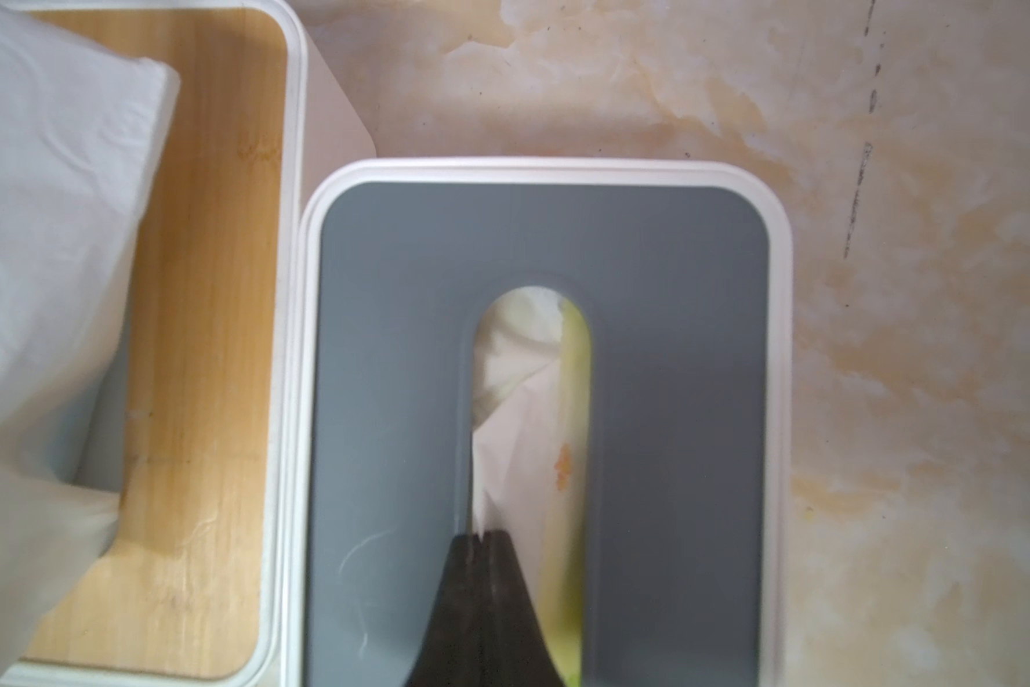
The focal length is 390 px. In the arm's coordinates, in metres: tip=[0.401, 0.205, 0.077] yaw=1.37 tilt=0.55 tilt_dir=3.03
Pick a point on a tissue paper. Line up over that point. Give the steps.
Tissue paper: at (42, 117)
Spot straight below the gripper: (478, 564)
Gap right in the picture ≈ -0.079 m
Gap up in the picture ≈ 0.086 m
Picture right, in the arm's axes = (cos(yaw), sin(yaw)) = (cos(1.37), sin(1.37)) = (0.199, 0.980)
Picture up, in the arm's axes = (-sin(yaw), cos(yaw)) = (-0.980, 0.199)
Move = gap right × picture right + gap up × picture up = -0.079 × (0.199, 0.980) + 0.086 × (-0.980, 0.199) = (-0.100, -0.060) m
Target = tip + move = (0.401, 0.205) + (-0.100, -0.060) = (0.301, 0.145) m
Distance to move = √((-0.100)² + (-0.060)²) = 0.117 m
Lined up already (within 0.02 m)? 0.117 ≥ 0.02, so no
